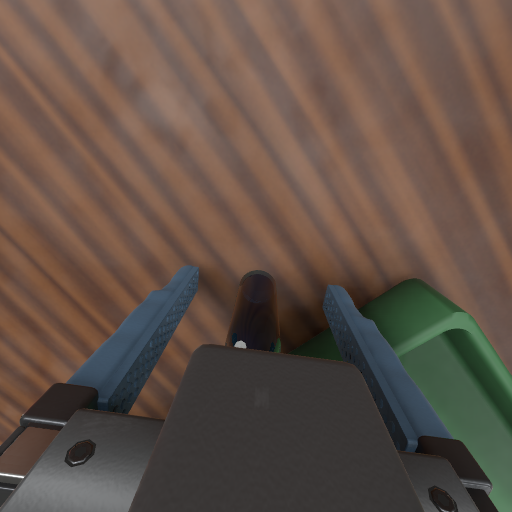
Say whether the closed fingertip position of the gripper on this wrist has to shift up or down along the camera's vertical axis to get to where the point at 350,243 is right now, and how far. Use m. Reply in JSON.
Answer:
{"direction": "up", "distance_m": 0.028}

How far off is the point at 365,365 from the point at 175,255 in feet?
0.431

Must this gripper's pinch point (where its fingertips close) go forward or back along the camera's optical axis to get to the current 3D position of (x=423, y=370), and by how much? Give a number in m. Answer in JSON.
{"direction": "forward", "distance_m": 0.026}

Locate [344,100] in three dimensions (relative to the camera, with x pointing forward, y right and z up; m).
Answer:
(0.145, 0.049, 0.086)

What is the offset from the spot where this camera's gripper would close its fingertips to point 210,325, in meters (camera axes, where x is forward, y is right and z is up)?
(0.028, -0.038, -0.032)

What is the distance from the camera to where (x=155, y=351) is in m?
0.102

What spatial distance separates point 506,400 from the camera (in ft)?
0.501

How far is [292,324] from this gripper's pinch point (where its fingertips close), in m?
0.045

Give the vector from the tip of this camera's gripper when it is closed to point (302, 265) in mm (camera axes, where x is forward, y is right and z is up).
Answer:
(9, 28, 14)

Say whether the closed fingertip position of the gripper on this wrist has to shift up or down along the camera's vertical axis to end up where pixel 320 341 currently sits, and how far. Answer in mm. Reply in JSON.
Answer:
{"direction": "down", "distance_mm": 39}

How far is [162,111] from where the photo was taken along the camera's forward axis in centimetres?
15.0

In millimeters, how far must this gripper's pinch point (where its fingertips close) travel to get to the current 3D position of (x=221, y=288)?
33

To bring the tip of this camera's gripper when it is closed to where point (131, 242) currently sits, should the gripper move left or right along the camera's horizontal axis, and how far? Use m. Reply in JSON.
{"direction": "left", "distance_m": 0.088}

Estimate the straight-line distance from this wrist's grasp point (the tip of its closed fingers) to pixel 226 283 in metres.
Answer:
0.029

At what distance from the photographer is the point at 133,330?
0.321 ft

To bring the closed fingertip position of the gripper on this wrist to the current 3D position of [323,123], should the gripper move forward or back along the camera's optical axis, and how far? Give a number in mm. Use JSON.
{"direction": "back", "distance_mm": 19}

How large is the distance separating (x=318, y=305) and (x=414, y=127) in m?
0.123

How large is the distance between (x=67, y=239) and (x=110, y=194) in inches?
1.83

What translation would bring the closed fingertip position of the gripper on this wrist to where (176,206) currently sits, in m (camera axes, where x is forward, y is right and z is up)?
(0.000, -0.055, 0.052)

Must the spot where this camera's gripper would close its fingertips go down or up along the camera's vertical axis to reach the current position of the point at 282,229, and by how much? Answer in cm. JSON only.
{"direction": "up", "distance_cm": 3.7}
